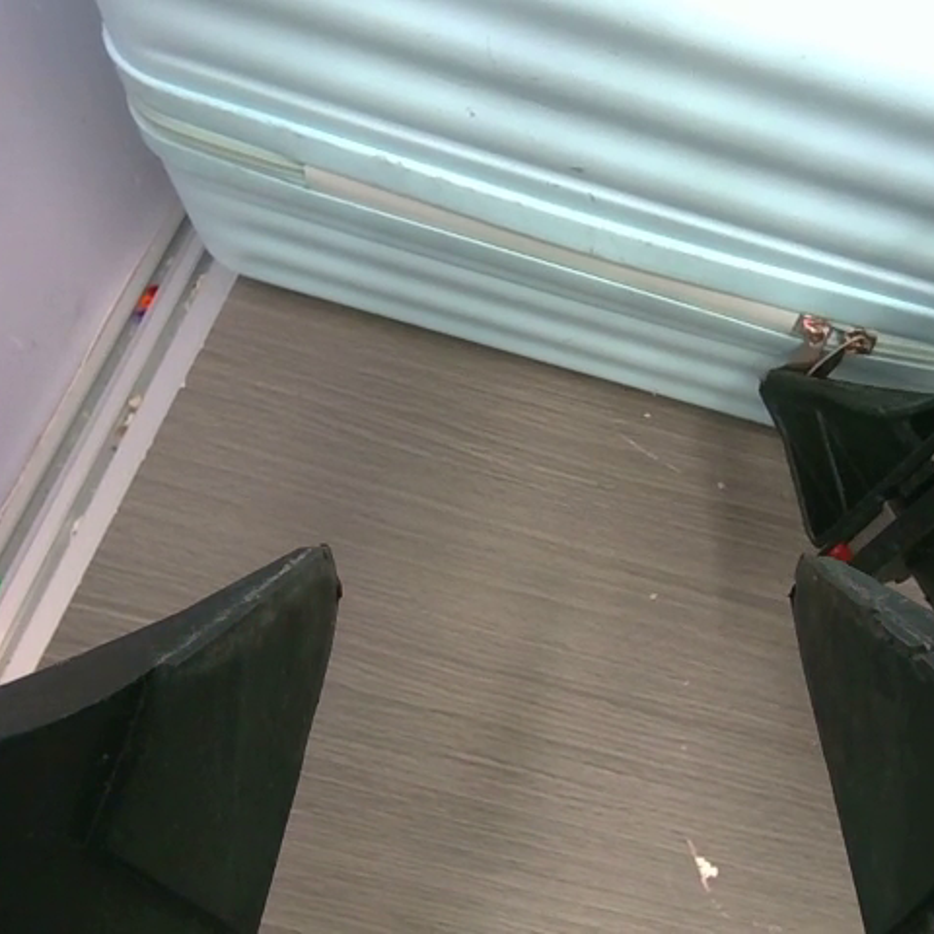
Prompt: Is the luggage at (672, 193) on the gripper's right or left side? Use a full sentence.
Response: For alignment with the luggage at (672, 193), the direction of travel is right.

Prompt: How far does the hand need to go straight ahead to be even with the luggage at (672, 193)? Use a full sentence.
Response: In the pointing direction, the distance still to close between the jaws and the luggage at (672, 193) is 19.1 centimeters.

